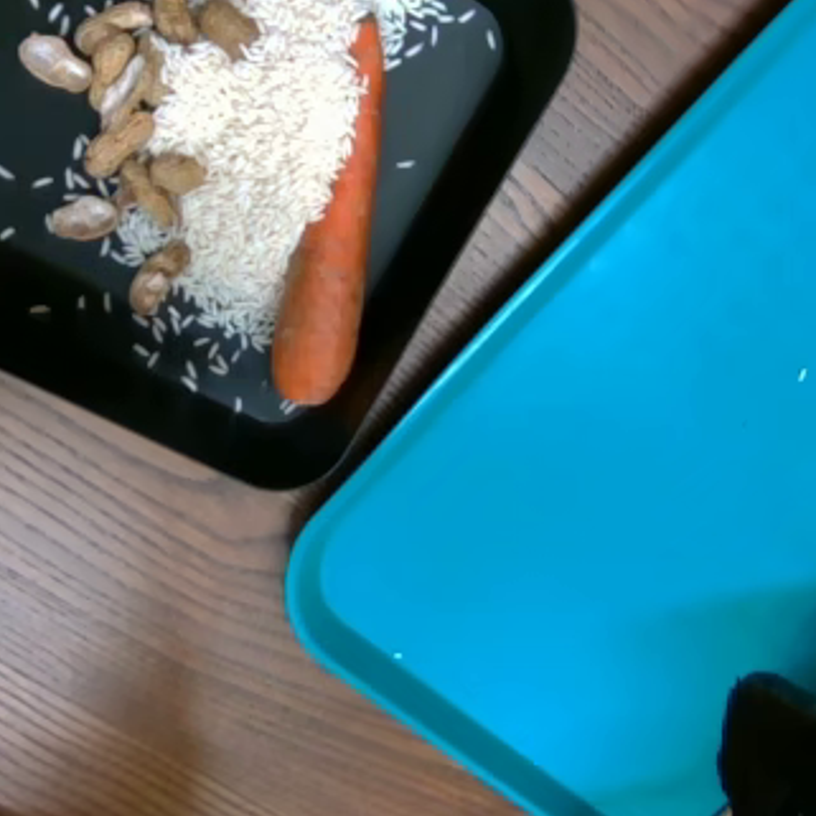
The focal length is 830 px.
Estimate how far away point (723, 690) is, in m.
0.375
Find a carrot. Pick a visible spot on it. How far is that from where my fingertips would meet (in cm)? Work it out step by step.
Where the fingertips would meet: at (324, 704), depth ≈ 9.5 cm
Carrot: at (321, 303), depth ≈ 27.6 cm
Ahead = object depth - fingertip depth = 27.6 - 9.5 = 18.1 cm
Right of the fingertips ≈ -0.3 cm
Down from the fingertips ≈ -7.0 cm
Distance = √(ahead² + right² + down²) = √(18.1² + (-0.3)² + (-7.0)²) = 19.4 cm
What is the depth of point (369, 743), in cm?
36.8
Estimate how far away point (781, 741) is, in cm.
8.4
